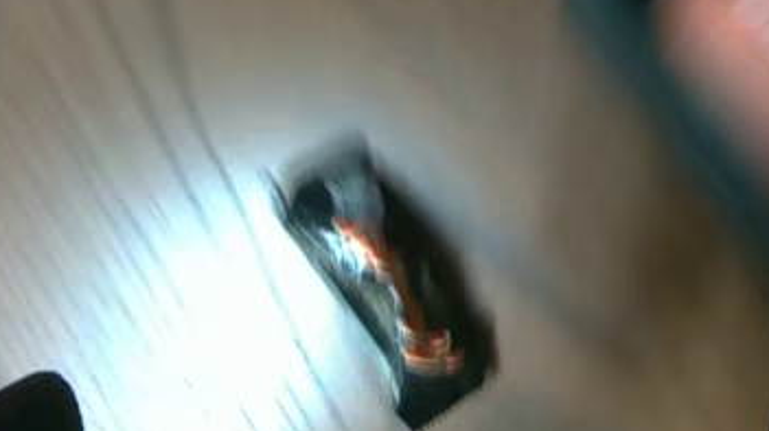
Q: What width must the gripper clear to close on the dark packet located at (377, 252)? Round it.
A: about 4 cm
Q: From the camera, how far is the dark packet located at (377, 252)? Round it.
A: about 20 cm
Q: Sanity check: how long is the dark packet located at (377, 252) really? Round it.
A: about 9 cm
